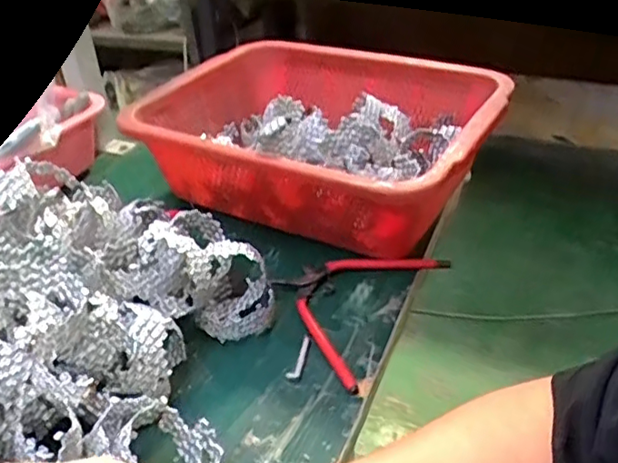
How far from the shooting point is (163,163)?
592 mm

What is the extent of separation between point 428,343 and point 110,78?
1395 millimetres

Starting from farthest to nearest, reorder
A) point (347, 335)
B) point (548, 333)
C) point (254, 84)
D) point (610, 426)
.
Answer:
point (548, 333) > point (254, 84) > point (347, 335) > point (610, 426)

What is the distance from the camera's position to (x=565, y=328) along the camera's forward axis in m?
1.30

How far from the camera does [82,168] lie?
2.231 feet

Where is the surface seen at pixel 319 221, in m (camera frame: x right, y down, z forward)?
(0.009, -0.008, 0.521)

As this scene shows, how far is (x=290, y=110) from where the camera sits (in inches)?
25.13

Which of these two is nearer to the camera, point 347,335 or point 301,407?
point 301,407

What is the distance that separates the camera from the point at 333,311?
0.48 m

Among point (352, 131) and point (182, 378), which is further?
point (352, 131)

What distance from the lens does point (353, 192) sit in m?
0.45

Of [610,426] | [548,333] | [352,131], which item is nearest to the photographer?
[610,426]

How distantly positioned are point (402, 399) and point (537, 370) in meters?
0.38

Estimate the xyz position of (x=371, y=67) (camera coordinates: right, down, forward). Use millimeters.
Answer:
(68, -178, 648)

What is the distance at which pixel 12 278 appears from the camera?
362 mm

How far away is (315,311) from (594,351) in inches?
43.11

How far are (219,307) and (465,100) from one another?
0.31 meters

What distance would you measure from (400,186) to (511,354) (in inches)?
42.67

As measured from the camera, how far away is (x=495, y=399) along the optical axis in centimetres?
32.6

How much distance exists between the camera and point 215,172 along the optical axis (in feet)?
1.77

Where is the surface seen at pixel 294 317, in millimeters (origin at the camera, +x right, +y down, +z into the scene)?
(-12, 68, 475)

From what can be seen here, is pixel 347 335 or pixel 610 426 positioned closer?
pixel 610 426

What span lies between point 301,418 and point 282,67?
0.43 metres
